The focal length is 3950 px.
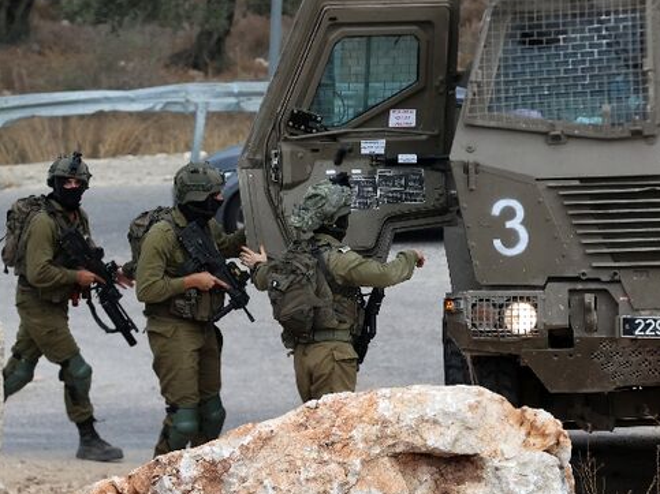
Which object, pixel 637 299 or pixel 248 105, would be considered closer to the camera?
pixel 637 299

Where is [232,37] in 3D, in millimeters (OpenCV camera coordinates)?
(-1465, -3167, 59540)

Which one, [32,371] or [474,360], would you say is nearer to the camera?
[474,360]

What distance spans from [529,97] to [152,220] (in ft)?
7.93

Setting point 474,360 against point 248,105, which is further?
point 248,105

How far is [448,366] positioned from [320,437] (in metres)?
6.50

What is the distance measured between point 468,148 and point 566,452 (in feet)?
16.9

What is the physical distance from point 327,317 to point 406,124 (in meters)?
2.74

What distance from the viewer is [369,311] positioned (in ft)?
58.2

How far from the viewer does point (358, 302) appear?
56.2 ft

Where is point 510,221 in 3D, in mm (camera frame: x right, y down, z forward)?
(738, -103, 16150)

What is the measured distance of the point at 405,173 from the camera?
1888 centimetres

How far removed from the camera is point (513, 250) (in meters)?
16.1

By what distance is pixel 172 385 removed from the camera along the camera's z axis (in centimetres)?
1806

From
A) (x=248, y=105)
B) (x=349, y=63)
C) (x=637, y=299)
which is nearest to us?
(x=637, y=299)

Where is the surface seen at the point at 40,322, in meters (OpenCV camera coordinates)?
(-1.45, 0.38, 19.74)

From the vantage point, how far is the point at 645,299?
51.8 feet

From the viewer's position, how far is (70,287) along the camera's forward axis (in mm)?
19566

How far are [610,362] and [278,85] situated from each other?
3.49 m

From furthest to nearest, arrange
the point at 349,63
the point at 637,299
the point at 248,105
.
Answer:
the point at 248,105
the point at 349,63
the point at 637,299

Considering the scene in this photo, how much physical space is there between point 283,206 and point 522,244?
301cm

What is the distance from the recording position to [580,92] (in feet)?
54.2

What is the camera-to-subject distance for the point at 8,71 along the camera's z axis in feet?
190
